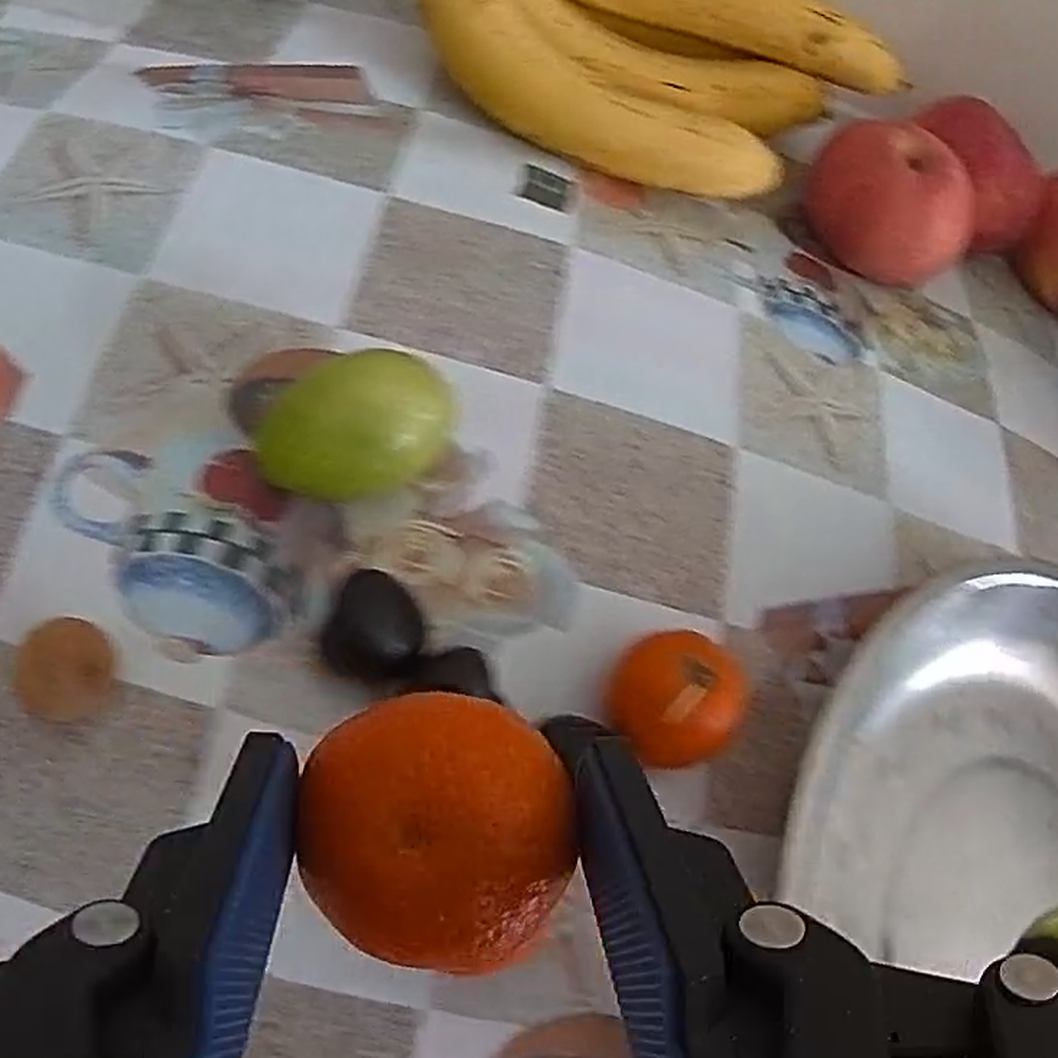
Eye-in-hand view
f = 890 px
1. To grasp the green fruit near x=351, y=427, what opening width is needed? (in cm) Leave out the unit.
3.7
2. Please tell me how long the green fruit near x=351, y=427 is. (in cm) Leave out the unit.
5.3
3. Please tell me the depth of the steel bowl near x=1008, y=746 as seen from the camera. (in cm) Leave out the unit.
25.7
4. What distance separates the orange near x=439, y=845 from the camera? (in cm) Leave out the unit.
10.3
